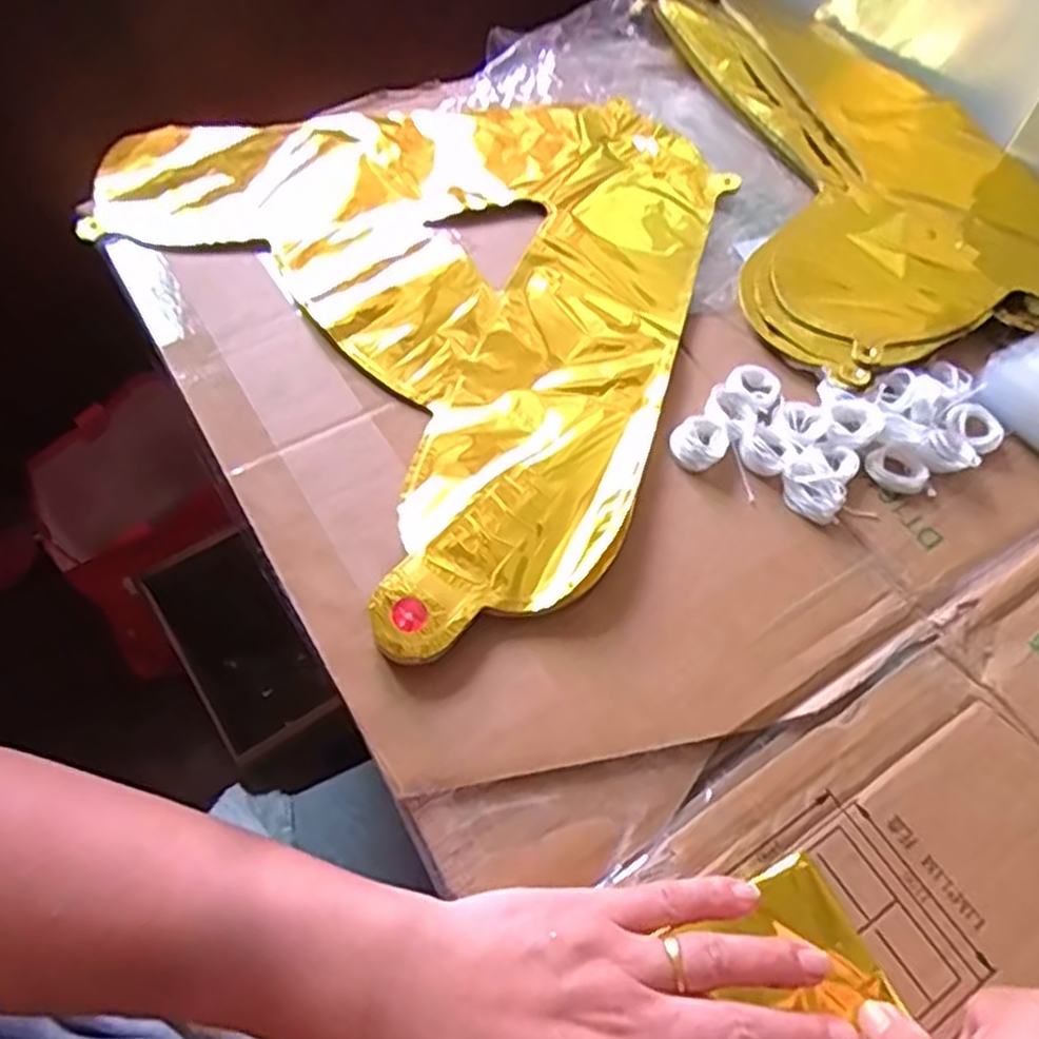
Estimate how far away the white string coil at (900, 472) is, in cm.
40.8
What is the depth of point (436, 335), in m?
0.455
